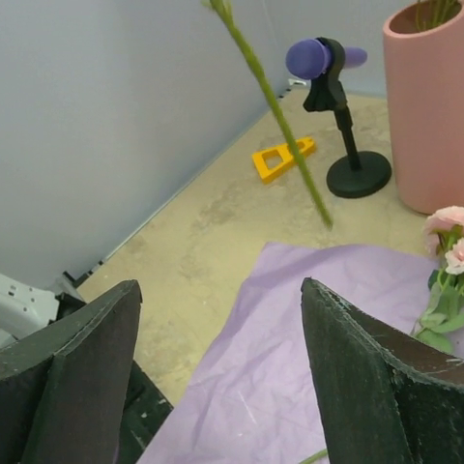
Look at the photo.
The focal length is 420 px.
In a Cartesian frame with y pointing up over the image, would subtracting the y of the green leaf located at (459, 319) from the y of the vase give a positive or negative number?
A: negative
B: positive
B
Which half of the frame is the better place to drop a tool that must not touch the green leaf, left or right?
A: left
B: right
A
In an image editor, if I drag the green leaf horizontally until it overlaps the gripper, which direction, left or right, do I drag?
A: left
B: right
A
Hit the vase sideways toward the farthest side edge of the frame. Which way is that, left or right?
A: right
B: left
B
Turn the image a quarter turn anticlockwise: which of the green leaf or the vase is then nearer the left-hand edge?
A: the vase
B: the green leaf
A
